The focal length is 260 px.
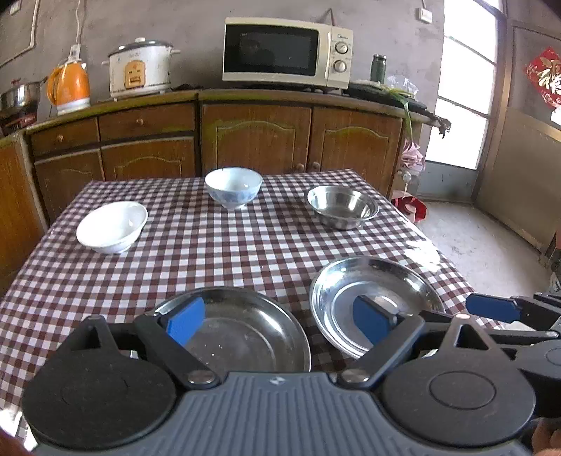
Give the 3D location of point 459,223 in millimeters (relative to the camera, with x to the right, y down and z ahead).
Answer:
(1311, -111, 1579)

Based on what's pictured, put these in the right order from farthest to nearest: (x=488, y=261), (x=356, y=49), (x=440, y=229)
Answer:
(x=440, y=229) → (x=488, y=261) → (x=356, y=49)

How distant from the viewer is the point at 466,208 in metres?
1.815

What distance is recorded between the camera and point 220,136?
0.814m

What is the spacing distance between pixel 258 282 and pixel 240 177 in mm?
312

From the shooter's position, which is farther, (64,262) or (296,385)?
(64,262)

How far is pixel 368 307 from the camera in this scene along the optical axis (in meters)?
0.123

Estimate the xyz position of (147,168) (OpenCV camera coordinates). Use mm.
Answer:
(-474, -253, 830)

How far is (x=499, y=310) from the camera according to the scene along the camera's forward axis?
0.147m

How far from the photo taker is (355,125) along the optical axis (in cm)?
85.2

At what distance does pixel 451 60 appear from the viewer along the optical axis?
4.119 feet

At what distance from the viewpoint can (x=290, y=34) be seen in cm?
70.1

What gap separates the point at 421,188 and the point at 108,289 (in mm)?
2059

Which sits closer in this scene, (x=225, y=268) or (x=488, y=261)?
(x=225, y=268)

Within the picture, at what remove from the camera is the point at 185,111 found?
0.751 meters

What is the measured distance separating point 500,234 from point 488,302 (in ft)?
6.767

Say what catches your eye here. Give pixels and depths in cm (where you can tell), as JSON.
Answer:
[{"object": "blue-patterned bowl", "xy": [233, 187]}, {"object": "checked table", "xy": [227, 256], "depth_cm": 45.2}, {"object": "steel bowl", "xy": [342, 207], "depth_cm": 60.7}, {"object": "white bowl", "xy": [112, 226], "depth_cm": 45.9}]

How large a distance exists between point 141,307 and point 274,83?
840 millimetres
